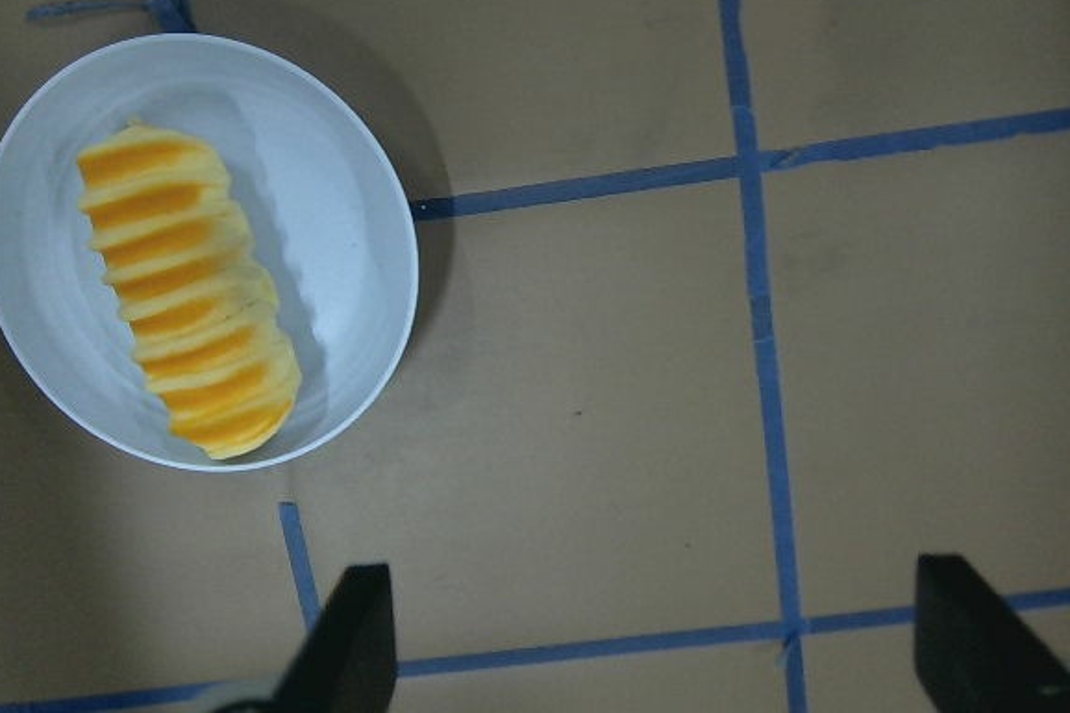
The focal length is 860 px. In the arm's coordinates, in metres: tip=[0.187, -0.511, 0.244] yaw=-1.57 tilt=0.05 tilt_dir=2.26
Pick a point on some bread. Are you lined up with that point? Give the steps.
Bread: pixel (171, 236)
Going straight down, the gripper lands at: (630, 314)
Error right in the picture ~ -0.195 m
Error up in the picture ~ 0.046 m
Picture right, in the arm's axes = (cos(yaw), sin(yaw)) = (cos(-1.57), sin(-1.57)) = (0.001, -1.000)
Picture up, in the arm's axes = (-sin(yaw), cos(yaw)) = (1.000, 0.001)
Move = error right * picture right + error up * picture up = -0.195 * (0.001, -1.000) + 0.046 * (1.000, 0.001) = (0.046, 0.195) m
New position = tip + move = (0.187, -0.511) + (0.046, 0.195) = (0.233, -0.316) m
Length of the move = sqrt(0.046**2 + 0.195**2) = 0.200 m
Lined up (within 0.02 m)? 0.200 >= 0.02, so no
